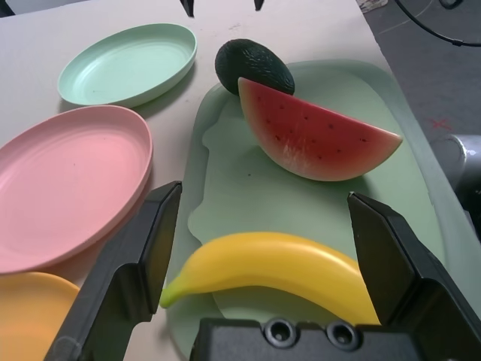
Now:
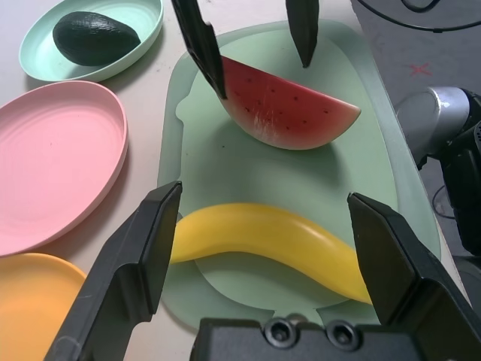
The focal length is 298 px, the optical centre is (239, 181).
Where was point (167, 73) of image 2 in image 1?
[196, 103]
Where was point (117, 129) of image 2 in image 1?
[142, 153]
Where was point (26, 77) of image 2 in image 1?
[61, 100]
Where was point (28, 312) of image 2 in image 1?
[23, 339]
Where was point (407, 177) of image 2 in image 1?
[451, 215]
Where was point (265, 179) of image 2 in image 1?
[293, 210]
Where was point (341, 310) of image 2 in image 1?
out of view
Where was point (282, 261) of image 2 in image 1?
[312, 299]
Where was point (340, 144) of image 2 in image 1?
[374, 177]
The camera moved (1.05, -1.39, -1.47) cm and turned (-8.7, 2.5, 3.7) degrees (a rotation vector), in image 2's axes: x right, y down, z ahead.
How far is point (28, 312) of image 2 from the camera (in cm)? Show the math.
Same point in image 1: (23, 339)
Lens distortion: small
With the camera's turn undone = (23, 339) rotated by (8.7, -2.5, -3.7) degrees = (27, 302)
Parallax in y = 302 - 312 = -10 px
Pixels from centre = 302 - 181 = 121 px
Depth = (focal length * move down - pixels from centre * move ahead) / parallax = (298 * (-1.39) - 121 * (-1.47)) / (-10) = (-414.22 - (-177.87)) / (-10) = -236.35 / (-10) = 23.6 cm
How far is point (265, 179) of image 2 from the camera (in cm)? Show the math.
Same point in image 1: (293, 210)
Lens distortion: small
With the camera's turn undone = (293, 210) rotated by (8.7, -2.5, -3.7) degrees = (280, 162)
Parallax in y = 162 - 179 = -17 px
Pixels from centre = 162 - 181 = -19 px
Depth = (focal length * move down - pixels from centre * move ahead) / parallax = (298 * (-1.39) - (-19) * (-1.47)) / (-17) = (-414.22 - 27.93) / (-17) = -442.15 / (-17) = 26.0 cm
